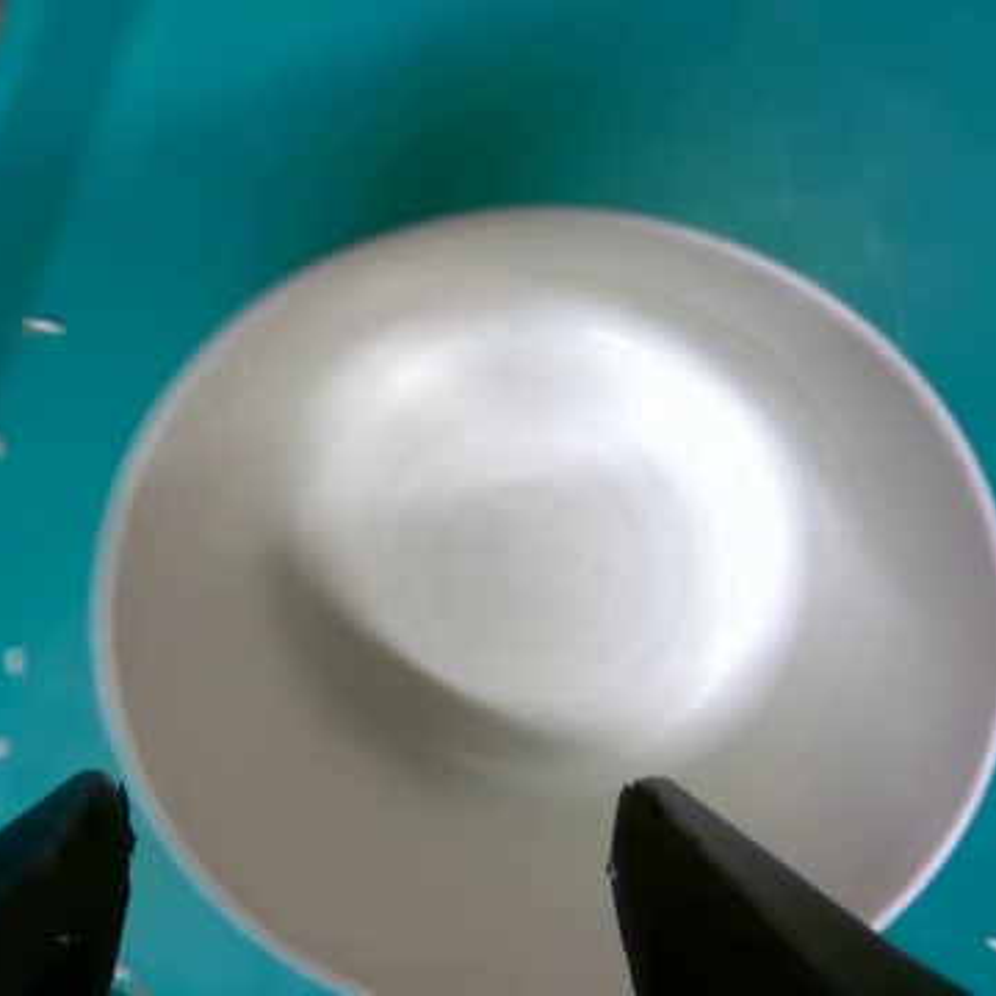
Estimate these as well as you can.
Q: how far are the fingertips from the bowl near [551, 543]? 7.8cm.
